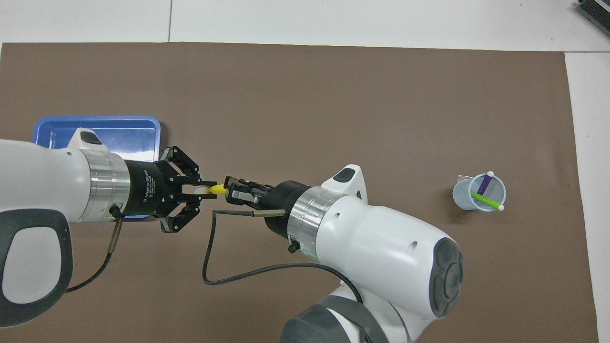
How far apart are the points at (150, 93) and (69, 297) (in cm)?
56.6
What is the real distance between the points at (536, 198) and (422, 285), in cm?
79.8
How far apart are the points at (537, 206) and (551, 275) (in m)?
0.179
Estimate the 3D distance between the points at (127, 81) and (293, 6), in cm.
51.7
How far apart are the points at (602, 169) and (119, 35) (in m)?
1.398
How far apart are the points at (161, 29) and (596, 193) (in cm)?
128.8
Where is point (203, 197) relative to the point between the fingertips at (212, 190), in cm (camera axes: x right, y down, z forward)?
-0.6, 1.1, -3.6
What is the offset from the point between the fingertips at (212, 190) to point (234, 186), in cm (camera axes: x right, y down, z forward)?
7.1, -1.3, -15.1
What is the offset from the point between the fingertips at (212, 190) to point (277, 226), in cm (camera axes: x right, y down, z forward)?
13.1, 3.6, -17.3
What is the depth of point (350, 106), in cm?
91.7
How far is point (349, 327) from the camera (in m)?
0.308
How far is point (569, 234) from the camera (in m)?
0.862
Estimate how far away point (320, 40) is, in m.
0.935
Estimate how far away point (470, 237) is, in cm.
85.9
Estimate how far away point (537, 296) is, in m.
0.844
